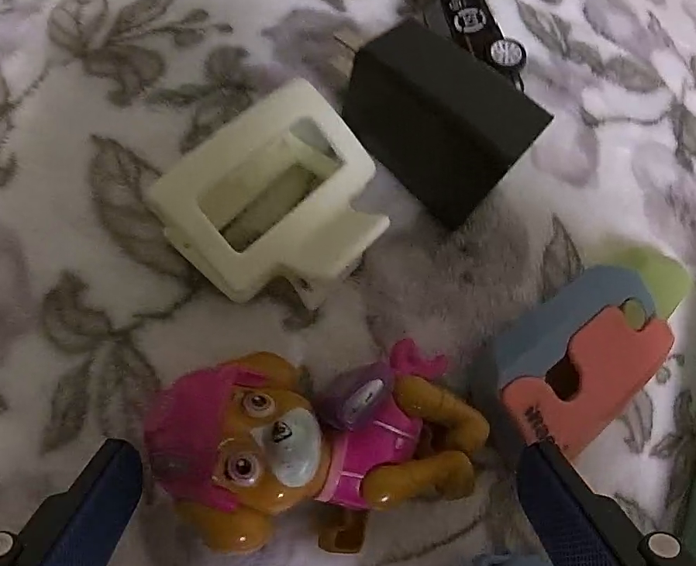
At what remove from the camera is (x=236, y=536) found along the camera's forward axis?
0.286ft

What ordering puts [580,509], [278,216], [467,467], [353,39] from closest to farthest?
[580,509] < [467,467] < [278,216] < [353,39]

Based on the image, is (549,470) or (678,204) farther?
(678,204)

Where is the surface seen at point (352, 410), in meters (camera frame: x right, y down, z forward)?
(0.001, 0.028, 0.101)

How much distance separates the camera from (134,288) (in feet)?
0.404

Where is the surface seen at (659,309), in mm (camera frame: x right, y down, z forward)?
(103, 7, 133)

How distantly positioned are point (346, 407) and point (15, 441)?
0.314 ft

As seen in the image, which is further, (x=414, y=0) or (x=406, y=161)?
(x=414, y=0)

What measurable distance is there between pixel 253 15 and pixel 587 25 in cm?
15.2

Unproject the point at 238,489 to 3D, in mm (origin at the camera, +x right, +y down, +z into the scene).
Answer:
(-22, 41, 88)

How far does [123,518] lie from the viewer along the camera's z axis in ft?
0.299

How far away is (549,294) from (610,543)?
9.1 centimetres

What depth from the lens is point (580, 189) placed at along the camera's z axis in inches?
6.26

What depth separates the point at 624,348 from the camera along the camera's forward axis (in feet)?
0.411

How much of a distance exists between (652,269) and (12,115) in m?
0.231

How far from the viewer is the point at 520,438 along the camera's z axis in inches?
4.47

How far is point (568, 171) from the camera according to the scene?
0.524 ft

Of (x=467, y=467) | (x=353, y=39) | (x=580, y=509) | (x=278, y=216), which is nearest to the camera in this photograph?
(x=580, y=509)

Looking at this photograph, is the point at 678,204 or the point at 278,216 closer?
the point at 278,216

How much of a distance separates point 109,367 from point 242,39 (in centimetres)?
11.7

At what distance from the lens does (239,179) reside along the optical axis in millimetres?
128

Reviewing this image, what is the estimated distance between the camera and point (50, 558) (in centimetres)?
5.9

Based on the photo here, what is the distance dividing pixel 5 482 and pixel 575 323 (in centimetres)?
17.2
